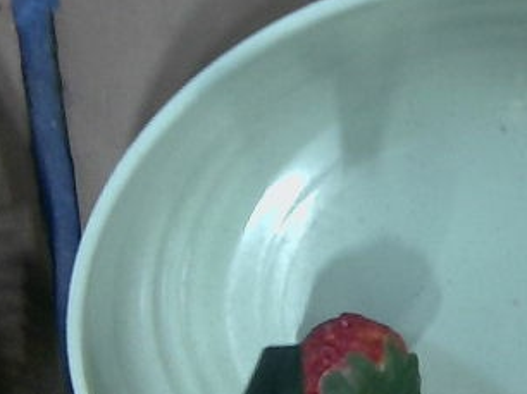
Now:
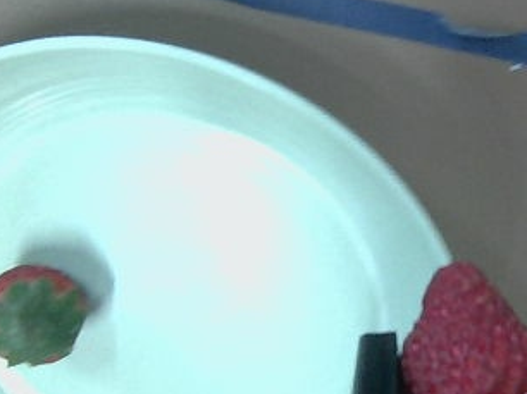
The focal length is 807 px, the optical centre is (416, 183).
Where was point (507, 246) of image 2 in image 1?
out of view
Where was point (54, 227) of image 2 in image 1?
[348, 240]
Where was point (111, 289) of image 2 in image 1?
[420, 308]
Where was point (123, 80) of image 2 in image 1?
[494, 20]
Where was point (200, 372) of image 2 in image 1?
out of view
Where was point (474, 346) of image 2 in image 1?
out of view
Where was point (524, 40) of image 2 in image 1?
out of view
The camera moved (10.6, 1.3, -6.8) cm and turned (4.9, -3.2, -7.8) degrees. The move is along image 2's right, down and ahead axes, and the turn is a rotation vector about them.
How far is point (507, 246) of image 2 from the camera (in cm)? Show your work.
Match in image 1: out of view, so can't triangulate
Depth ≈ 25.4 cm
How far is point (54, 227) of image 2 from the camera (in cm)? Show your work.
Match in image 1: (348, 240)
Lens distortion: small
With the camera's turn undone = (348, 240) rotated by (-4.9, 3.2, 7.8) degrees = (381, 303)
Shift in x = 381 − 54 = 327 px
Pixels from centre = 381 − 416 = -35 px
Depth = (focal length × move right − pixels from centre × move ahead) / shift = (807 × 10.6 − (-35) × (-6.8)) / 327 = (8554.2 − 238) / 327 = 8316.2 / 327 = 25.4 cm
